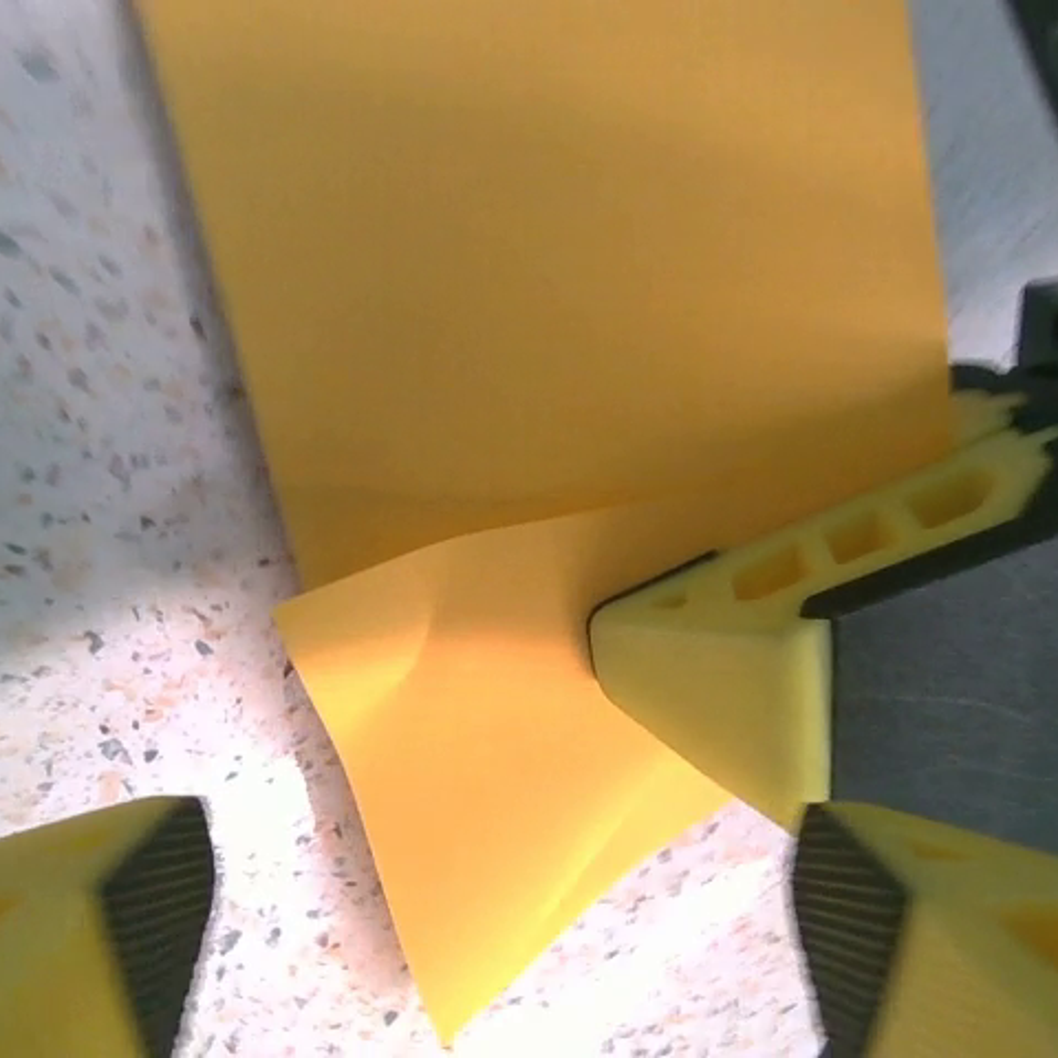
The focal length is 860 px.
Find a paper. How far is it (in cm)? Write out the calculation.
Position in the image: (569, 263)
Edge pixels: (285, 518), (945, 368)
Size in the image = sqrt((945 - 285)^2 + (518 - 368)^2) = 677 px
Physical size ≈ 10.4 cm
Depth = focal length * physical size / size in the image = 860 * 10.4 / 677 = 13.2 cm
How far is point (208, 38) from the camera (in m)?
0.13
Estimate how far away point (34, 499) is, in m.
0.13
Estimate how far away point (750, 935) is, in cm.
22.2
